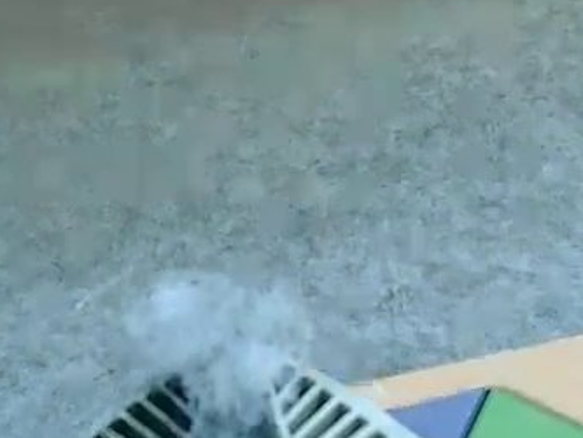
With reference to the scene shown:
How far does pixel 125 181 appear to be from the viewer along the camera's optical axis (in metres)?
0.297

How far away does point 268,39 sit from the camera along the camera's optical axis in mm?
371

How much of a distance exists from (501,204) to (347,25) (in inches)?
5.30

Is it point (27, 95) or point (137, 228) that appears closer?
point (137, 228)

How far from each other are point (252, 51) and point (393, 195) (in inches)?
4.37

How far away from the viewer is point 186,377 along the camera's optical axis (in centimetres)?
11.8

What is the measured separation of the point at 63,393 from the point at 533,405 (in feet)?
0.439

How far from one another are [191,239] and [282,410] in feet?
0.559

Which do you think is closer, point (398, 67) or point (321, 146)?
point (321, 146)

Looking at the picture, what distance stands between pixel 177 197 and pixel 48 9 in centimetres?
15.2

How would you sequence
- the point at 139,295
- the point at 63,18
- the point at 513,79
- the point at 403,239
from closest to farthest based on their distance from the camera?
the point at 139,295 < the point at 403,239 < the point at 513,79 < the point at 63,18

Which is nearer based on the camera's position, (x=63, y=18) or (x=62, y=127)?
(x=62, y=127)

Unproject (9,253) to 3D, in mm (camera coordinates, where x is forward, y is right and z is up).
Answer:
(270, -96, -12)

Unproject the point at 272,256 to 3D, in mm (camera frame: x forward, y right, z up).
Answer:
(271, -7, -13)

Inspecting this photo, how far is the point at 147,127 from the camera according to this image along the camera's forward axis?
321 mm

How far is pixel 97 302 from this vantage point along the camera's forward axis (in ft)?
0.836

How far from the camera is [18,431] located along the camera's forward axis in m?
0.221

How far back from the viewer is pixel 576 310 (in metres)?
0.257

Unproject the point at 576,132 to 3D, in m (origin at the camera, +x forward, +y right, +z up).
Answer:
(0.323, 0.116, 0.035)

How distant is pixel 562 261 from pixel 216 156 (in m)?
0.133

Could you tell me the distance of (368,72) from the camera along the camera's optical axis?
352 millimetres

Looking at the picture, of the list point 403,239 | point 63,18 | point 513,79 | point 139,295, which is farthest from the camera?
point 63,18

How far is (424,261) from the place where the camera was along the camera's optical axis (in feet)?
0.889
